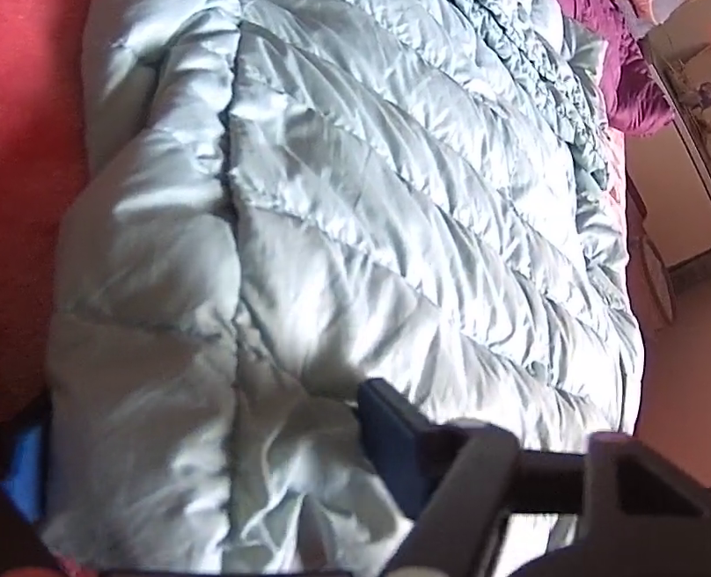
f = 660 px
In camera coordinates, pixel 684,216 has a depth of 1.662 metres.
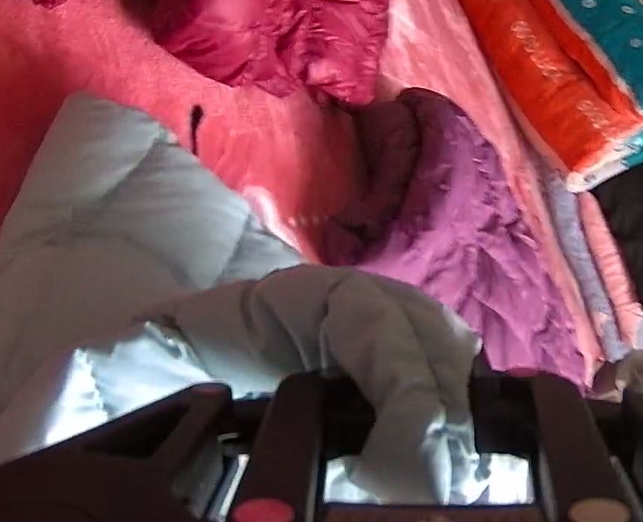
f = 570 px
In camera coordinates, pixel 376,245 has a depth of 0.375 metres.
